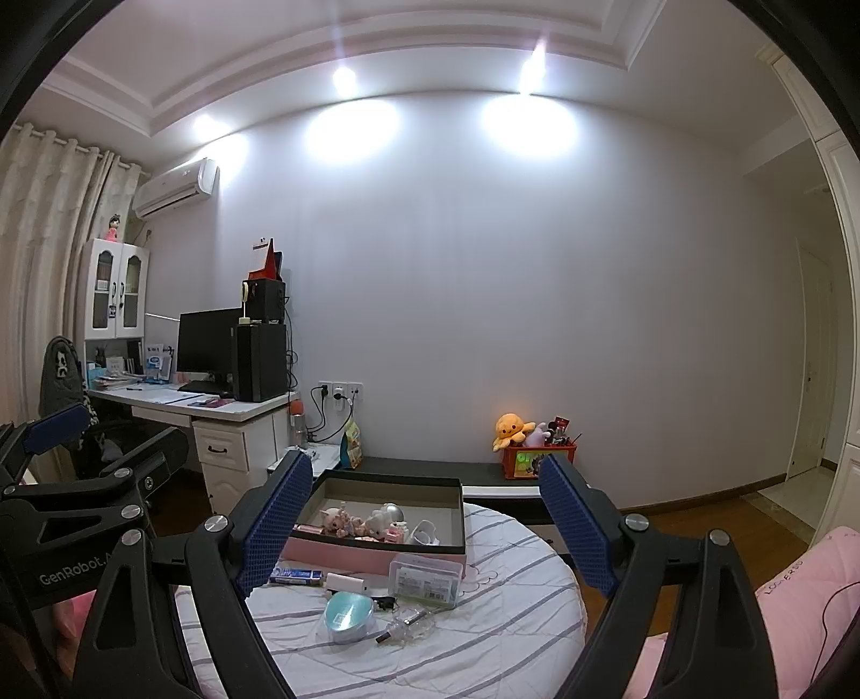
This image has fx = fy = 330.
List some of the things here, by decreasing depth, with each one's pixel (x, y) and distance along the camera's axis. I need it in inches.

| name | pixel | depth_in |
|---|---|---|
| black monitor | [205, 342] | 60.6 |
| orange octopus plush | [510, 428] | 55.4 |
| pink plush toy | [537, 438] | 53.9 |
| black computer tower | [260, 358] | 53.7 |
| white desk | [236, 443] | 45.6 |
| pink cardboard box | [438, 501] | 23.4 |
| white cup | [423, 533] | 17.2 |
| blue toothpaste box | [279, 575] | 13.6 |
| clear plastic box | [432, 581] | 13.1 |
| teal plastic container | [348, 616] | 10.8 |

